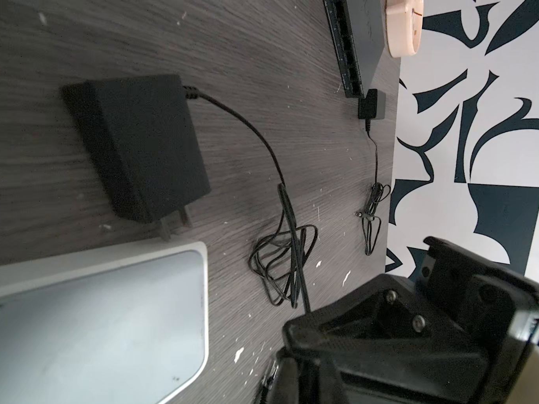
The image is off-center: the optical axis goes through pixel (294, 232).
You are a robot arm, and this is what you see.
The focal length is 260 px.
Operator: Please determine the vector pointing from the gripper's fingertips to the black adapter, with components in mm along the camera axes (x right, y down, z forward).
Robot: (-60, -79, 3)
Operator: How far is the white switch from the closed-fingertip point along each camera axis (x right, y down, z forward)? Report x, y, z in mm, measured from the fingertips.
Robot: (-79, -14, -8)
